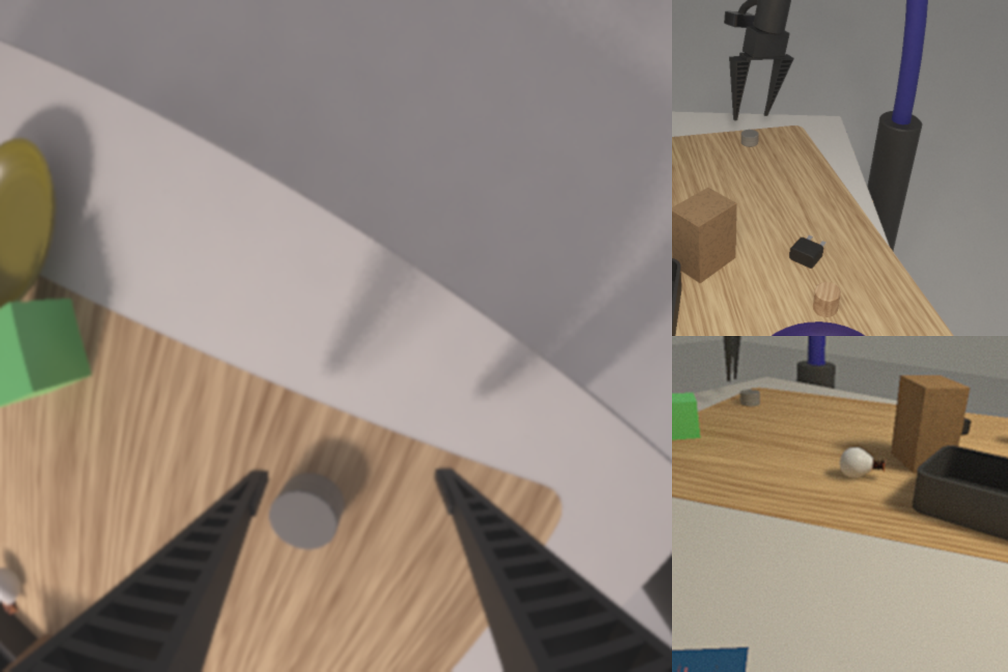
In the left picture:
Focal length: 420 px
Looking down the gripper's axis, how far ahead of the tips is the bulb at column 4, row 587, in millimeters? 42mm
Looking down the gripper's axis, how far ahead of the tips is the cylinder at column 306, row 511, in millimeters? 14mm
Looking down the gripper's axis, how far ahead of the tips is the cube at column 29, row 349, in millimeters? 16mm
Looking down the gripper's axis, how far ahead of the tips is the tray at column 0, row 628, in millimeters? 44mm
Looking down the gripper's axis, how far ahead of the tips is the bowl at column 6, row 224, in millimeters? 67mm
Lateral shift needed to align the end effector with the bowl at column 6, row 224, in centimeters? 22.4cm left
